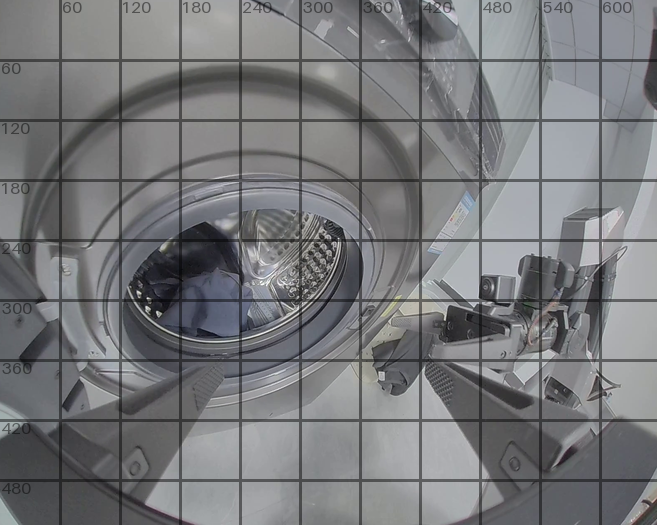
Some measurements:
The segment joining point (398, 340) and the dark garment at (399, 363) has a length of 7.4 centimetres.
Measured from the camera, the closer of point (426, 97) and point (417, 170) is point (426, 97).
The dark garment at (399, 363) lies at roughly 65.3 centimetres from the camera.
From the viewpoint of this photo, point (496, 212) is 190.9 centimetres away.
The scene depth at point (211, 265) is 50.3 centimetres.
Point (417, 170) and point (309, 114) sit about 13.0 centimetres from each other.
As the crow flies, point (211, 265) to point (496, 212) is 256.7 centimetres.
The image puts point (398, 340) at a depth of 67.7 centimetres.
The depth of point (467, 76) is 15.0 centimetres.
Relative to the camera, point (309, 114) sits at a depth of 12.7 centimetres.
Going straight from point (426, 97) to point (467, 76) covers 7.5 centimetres.
